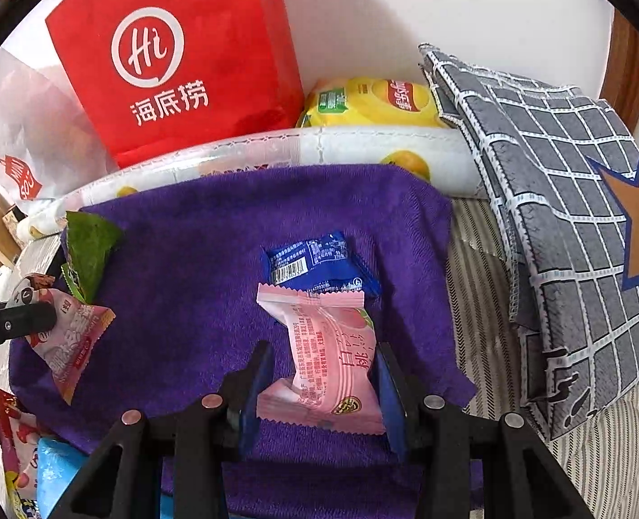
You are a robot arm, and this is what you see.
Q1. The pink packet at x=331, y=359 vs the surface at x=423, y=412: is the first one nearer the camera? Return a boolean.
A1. False

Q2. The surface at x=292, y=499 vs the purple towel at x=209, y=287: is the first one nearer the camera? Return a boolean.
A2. True

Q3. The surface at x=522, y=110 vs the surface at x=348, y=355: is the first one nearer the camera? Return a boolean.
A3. False

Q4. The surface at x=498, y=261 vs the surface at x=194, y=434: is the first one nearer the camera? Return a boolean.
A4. False

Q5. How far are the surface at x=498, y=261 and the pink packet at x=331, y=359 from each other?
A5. 15.6 cm.

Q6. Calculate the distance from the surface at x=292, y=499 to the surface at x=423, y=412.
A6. 6.8 cm.

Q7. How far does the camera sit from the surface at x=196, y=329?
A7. 16.0 cm.

